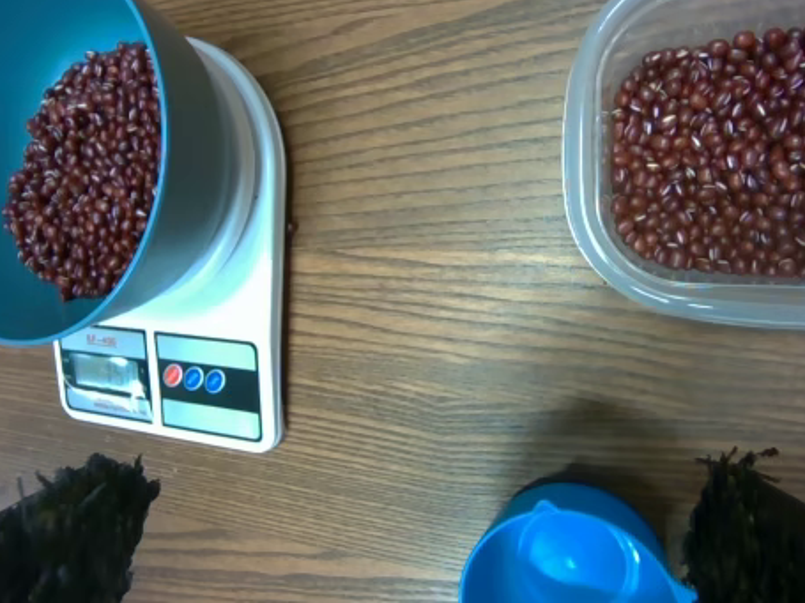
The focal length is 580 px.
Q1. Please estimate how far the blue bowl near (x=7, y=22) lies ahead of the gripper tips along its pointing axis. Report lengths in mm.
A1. Around 224 millimetres to go.

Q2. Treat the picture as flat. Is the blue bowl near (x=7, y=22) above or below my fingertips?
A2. In the picture, the blue bowl near (x=7, y=22) is above the fingertips.

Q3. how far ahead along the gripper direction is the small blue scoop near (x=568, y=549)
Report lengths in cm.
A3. Roughly 11.9 centimetres ahead of the tips.

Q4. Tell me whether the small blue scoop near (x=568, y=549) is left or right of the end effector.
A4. right

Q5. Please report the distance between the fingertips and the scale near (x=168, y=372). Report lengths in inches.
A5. Close to 10.5 inches.

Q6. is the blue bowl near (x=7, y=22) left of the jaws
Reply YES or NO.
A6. YES

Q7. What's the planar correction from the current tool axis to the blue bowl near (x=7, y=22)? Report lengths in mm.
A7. Move 200 millimetres left and 71 millimetres up.

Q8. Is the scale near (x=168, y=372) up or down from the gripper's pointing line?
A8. The gripper should go down.

